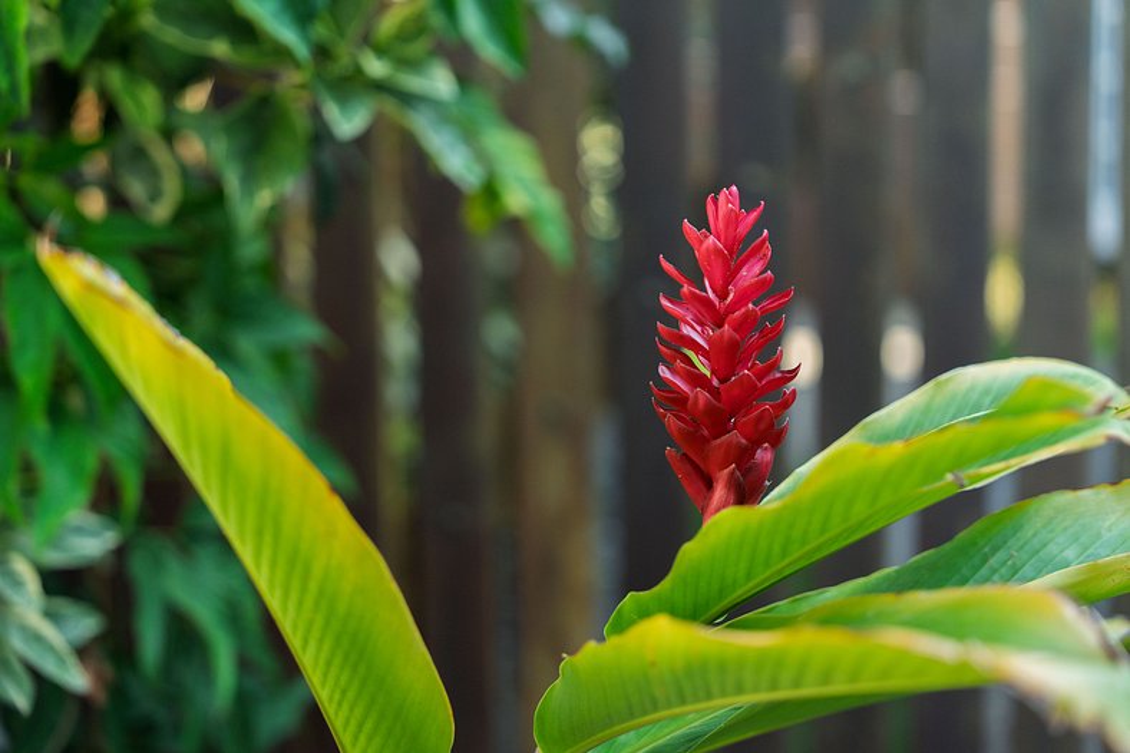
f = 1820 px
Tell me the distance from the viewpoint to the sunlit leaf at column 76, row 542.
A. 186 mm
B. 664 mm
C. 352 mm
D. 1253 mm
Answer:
D
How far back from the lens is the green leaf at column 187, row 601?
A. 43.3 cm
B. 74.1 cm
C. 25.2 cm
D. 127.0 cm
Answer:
D
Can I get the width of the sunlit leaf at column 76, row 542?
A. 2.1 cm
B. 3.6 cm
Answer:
B
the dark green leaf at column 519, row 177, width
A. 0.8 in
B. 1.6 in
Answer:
B
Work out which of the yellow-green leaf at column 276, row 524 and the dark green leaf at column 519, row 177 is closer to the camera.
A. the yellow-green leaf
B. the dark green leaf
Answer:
A
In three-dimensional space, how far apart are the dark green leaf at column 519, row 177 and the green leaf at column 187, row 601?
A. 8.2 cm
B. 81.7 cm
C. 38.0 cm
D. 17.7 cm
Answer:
C
